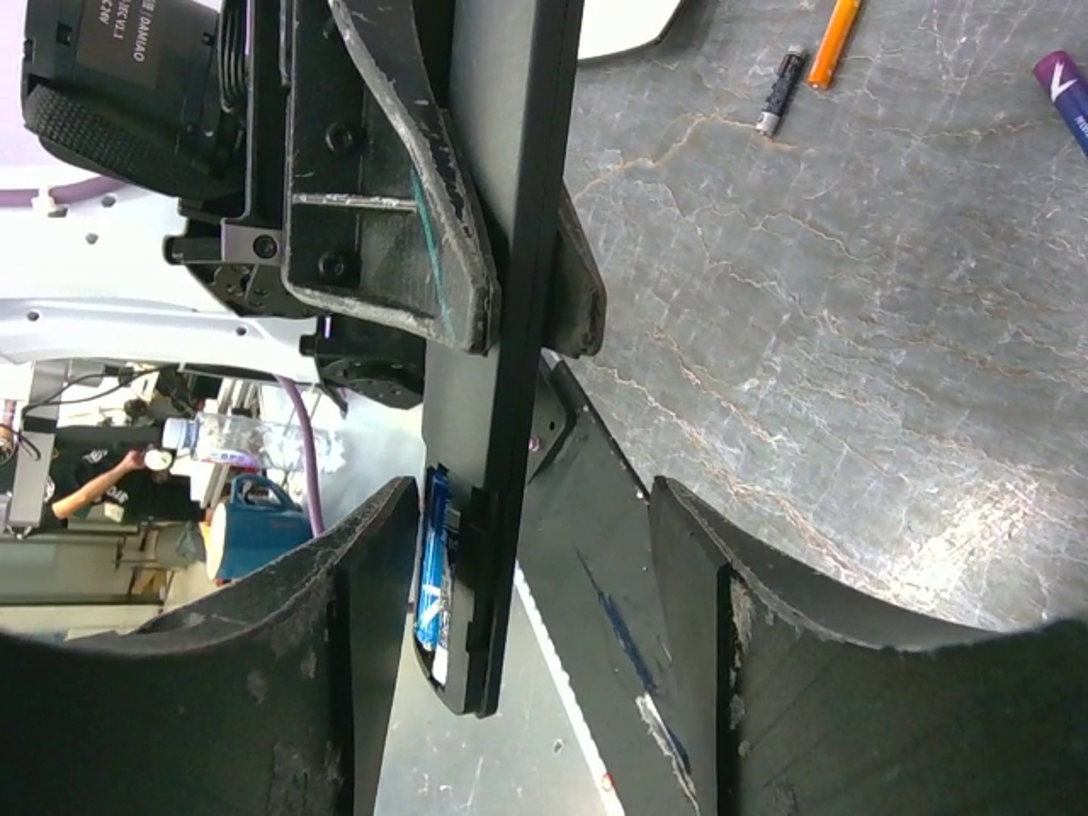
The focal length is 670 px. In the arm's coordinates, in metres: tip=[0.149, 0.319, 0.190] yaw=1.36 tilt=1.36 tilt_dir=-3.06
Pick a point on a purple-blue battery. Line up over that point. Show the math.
Purple-blue battery: at (1059, 77)
Where the gripper would land: (531, 490)
Offset right in the image ≈ 0.084 m
Offset up in the image ≈ 0.148 m
Image right, in the arm's axes = (cos(yaw), sin(yaw)) = (cos(1.36), sin(1.36)) = (0.209, 0.978)
Image up, in the arm's axes = (-sin(yaw), cos(yaw)) = (-0.978, 0.209)
Move = offset right * image right + offset up * image up = 0.084 * (0.209, 0.978) + 0.148 * (-0.978, 0.209) = (-0.127, 0.113) m
New position = tip + move = (0.149, 0.319) + (-0.127, 0.113) = (0.022, 0.432) m
Distance to move = sqrt((-0.127)^2 + 0.113^2) = 0.170 m
Lined up to begin with (within 0.02 m)? 0.170 >= 0.02, so no
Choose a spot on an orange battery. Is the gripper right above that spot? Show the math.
Orange battery: at (833, 50)
Where the gripper would land: (531, 490)
Offset right in the image ≈ 0.013 m
Offset up in the image ≈ 0.226 m
Image right, in the arm's axes = (cos(yaw), sin(yaw)) = (cos(1.36), sin(1.36)) = (0.209, 0.978)
Image up, in the arm's axes = (-sin(yaw), cos(yaw)) = (-0.978, 0.209)
Move = offset right * image right + offset up * image up = 0.013 * (0.209, 0.978) + 0.226 * (-0.978, 0.209) = (-0.218, 0.060) m
New position = tip + move = (0.149, 0.319) + (-0.218, 0.060) = (-0.069, 0.379) m
Distance to move = sqrt((-0.218)^2 + 0.060^2) = 0.226 m
Lined up (within 0.02 m)? 0.226 >= 0.02, so no
